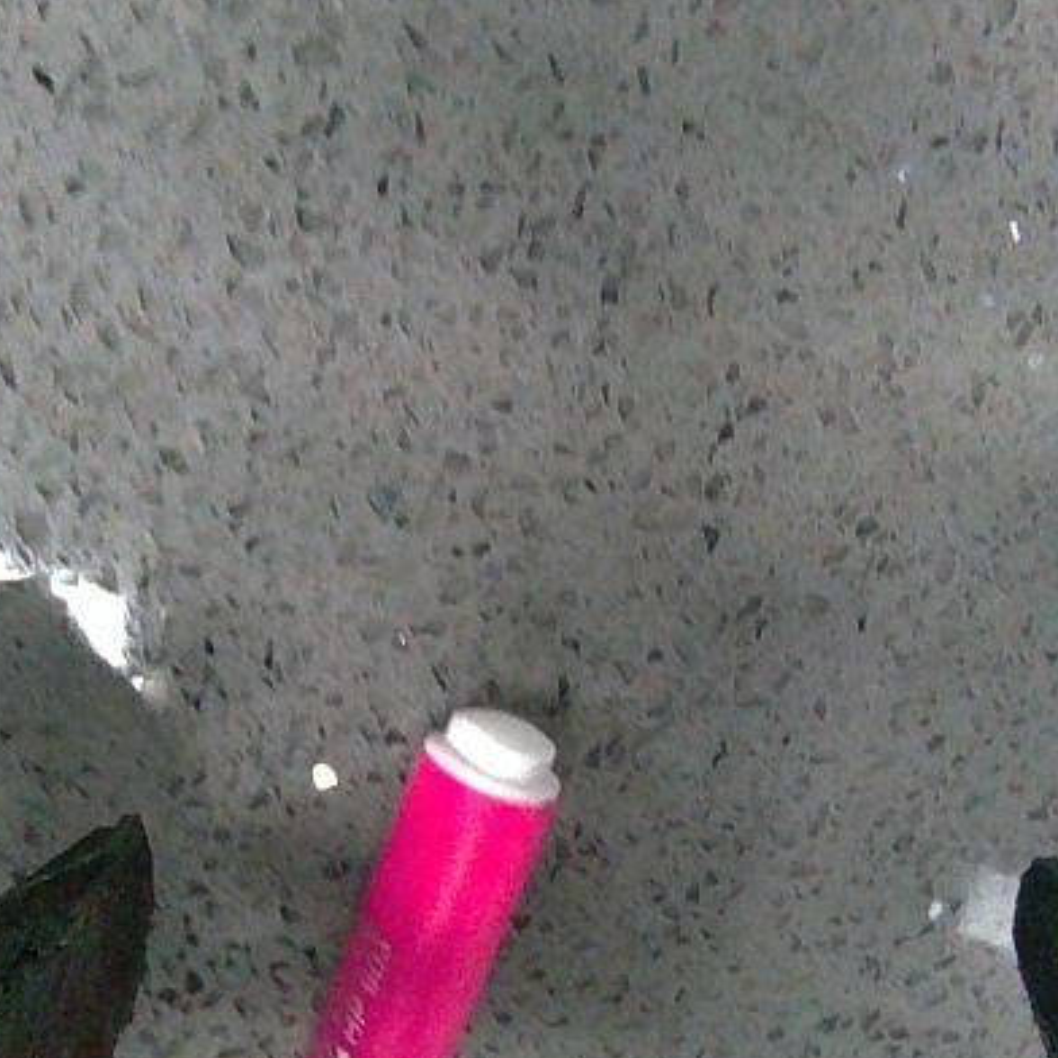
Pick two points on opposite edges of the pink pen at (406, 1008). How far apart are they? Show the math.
Actual size ≈ 1.5 cm
Edge pixels: (333, 978), (463, 1031)
Size in the image = sqrt((463 - 333)^2 + (1031 - 978)^2) = 140 px
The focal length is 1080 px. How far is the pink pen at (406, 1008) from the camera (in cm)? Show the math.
Distance = focal length * actual size / size in the image = 1080 * 1.5 / 140 = 11.6 cm
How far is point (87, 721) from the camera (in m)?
0.106
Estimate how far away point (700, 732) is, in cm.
12.3
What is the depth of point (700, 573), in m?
0.119
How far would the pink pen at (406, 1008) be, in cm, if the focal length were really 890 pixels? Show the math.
Distance = focal length * actual size / size in the image = 890 * 1.5 / 140 = 9.5 cm
